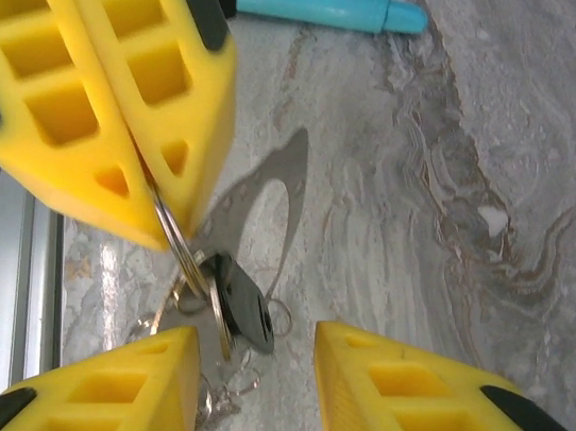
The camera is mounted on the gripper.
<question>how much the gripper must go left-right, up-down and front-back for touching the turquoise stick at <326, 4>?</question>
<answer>2.4 inches to the right, then 2.5 inches up, then 12.3 inches forward</answer>
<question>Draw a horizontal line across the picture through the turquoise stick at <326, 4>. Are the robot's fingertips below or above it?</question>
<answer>below</answer>
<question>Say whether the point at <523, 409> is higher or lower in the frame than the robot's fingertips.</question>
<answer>lower</answer>
